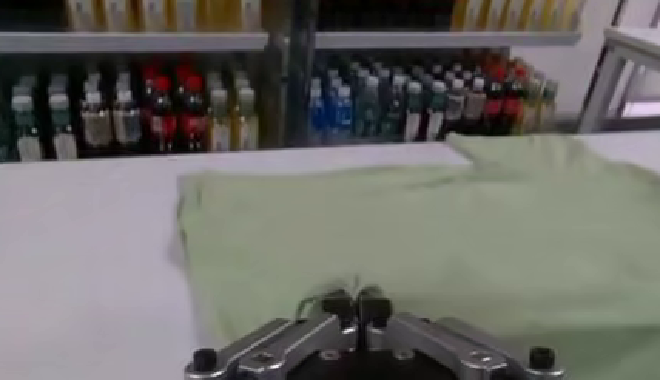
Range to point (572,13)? Looks like 150.1 cm.
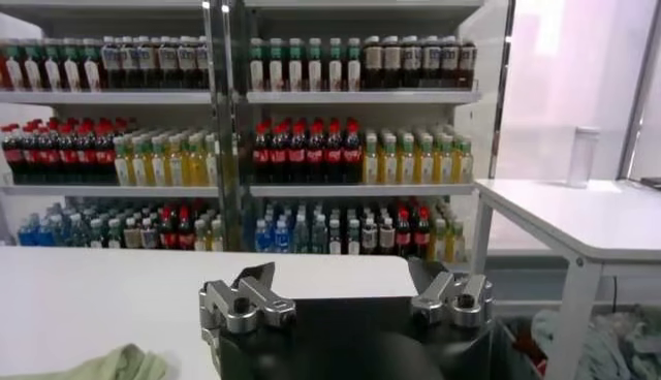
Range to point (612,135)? Looks like 185.5 cm.
